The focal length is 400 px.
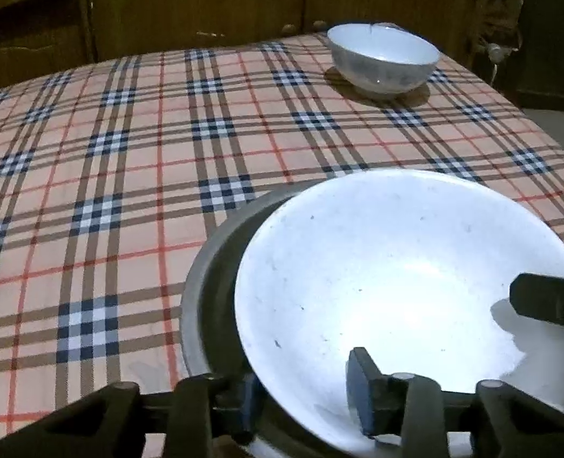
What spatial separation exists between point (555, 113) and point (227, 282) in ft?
6.902

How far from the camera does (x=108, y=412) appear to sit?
78mm

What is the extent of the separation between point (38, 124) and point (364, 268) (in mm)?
385

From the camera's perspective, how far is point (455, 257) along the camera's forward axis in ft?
0.639

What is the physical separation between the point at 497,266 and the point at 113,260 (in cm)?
22.7

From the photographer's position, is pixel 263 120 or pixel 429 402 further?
pixel 263 120

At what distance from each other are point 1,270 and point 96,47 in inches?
21.12

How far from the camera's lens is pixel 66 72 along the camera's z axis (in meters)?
0.489

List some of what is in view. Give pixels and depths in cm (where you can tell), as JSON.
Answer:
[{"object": "small white bowl", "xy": [381, 60]}, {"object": "wide white bowl", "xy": [390, 276], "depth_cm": 19.8}, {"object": "grey metal dish", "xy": [203, 287], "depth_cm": 18.6}]

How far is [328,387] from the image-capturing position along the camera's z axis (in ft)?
0.498

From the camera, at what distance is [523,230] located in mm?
173

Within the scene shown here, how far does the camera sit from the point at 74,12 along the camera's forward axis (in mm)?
563

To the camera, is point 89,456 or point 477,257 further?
point 477,257

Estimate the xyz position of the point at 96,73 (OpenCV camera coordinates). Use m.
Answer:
(-0.250, -0.213, 0.474)

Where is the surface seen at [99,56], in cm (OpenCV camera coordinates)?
(-32.9, -31.6, 62.8)

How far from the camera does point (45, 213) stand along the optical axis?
0.279m

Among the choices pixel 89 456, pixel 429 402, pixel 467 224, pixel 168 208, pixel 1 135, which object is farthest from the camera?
pixel 1 135

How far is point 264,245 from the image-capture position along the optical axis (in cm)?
17.1
